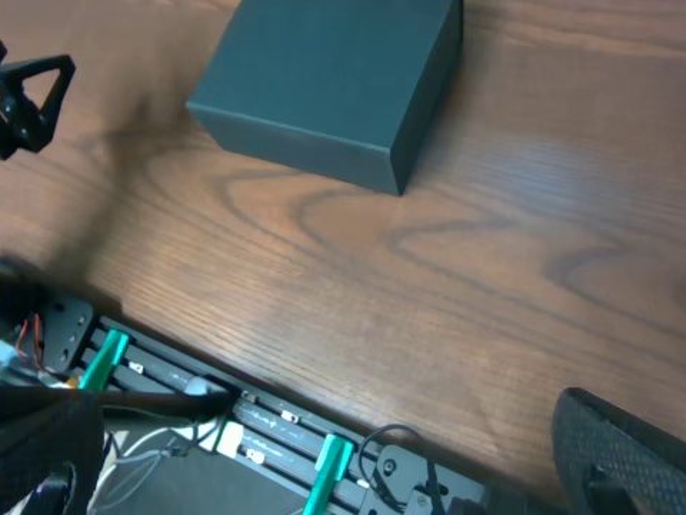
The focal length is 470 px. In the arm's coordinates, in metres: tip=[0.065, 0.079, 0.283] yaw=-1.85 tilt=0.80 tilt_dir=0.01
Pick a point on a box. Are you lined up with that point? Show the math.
Box: at (320, 87)
Going straight down, the gripper lands at: (428, 419)
Error right in the picture ≈ -0.064 m
Error up in the picture ≈ 0.260 m
Picture right, in the arm's axes = (cos(yaw), sin(yaw)) = (cos(-1.85), sin(-1.85)) = (-0.276, -0.961)
Picture up, in the arm's axes = (-sin(yaw), cos(yaw)) = (0.961, -0.276)
Move = error right · picture right + error up · picture up = -0.064 · (-0.276, -0.961) + 0.260 · (0.961, -0.276) = (0.268, -0.010) m
Target = tip + move = (0.065, 0.079) + (0.268, -0.010) = (0.333, 0.069) m
Length of the move = √(0.268² + (-0.010)²) = 0.268 m
Lined up (within 0.02 m)? 0.268 ≥ 0.02, so no
